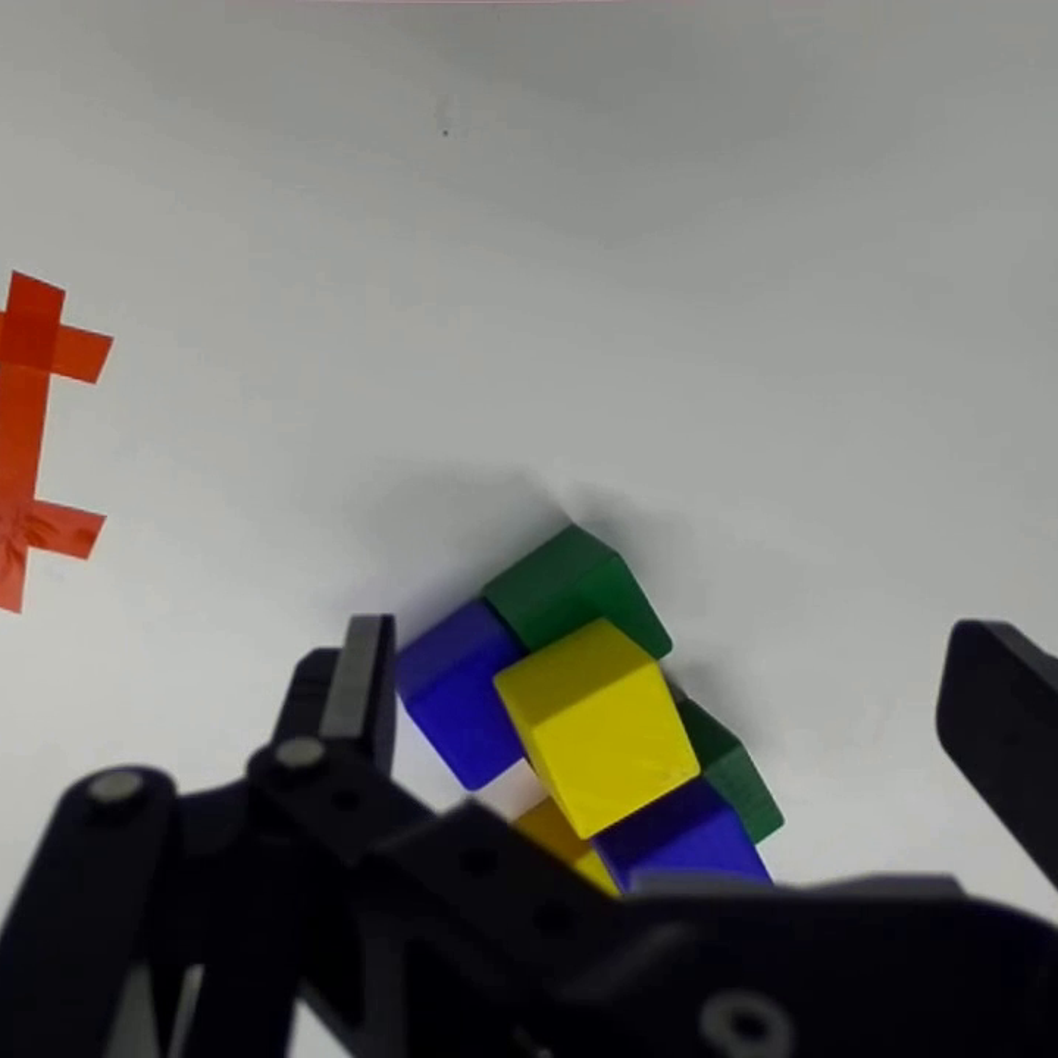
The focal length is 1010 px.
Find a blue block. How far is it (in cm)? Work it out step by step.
Pixel: (454, 659)
Opposite edges: (428, 631), (520, 754)
Size in pixels = √((520 - 428)² + (754 - 631)²) = 154 px
True size ≈ 6.1 cm
Depth = focal length × true size / size in pixels = 1010 × 6.1 / 154 = 40.0 cm
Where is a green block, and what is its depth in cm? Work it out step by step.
Pixel: (572, 585)
Opposite edges: (530, 651), (633, 578)
Size in pixels = √((633 - 530)² + (651 - 578)²) = 126 px
True size ≈ 4.9 cm
Depth = focal length × true size / size in pixels = 1010 × 4.9 / 126 = 39.3 cm
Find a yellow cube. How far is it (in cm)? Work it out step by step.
Pixel: (584, 692)
Opposite edges: (555, 642), (643, 806)
Size in pixels = √((643 - 555)² + (806 - 642)²) = 186 px
True size ≈ 6.5 cm
Depth = focal length × true size / size in pixels = 1010 × 6.5 / 186 = 35.3 cm
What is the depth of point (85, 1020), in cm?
7.6
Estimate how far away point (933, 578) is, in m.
0.482
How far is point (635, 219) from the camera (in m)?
0.409
